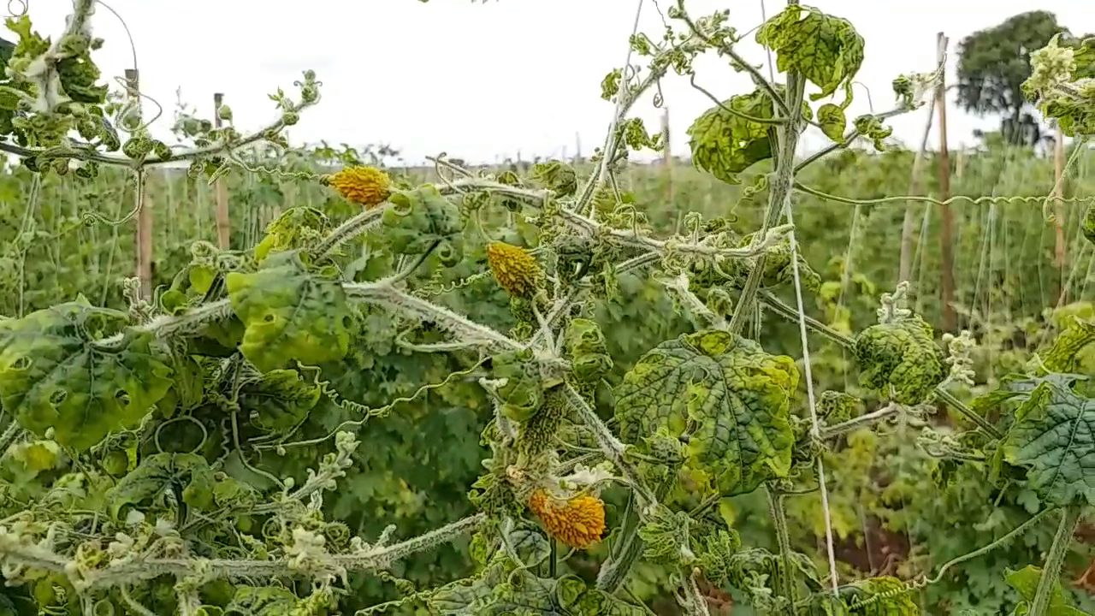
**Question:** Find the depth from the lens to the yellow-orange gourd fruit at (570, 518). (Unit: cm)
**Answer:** about 80.4 centimetres

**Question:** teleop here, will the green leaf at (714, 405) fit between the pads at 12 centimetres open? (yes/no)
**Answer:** yes

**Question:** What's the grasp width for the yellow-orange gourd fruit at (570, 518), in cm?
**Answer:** about 2.5 centimetres

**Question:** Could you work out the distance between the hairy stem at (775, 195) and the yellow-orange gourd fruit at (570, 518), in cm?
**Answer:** about 21.7 centimetres

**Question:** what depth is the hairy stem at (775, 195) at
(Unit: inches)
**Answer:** about 34.2 inches

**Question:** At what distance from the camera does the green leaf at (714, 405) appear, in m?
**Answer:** about 0.774 metres

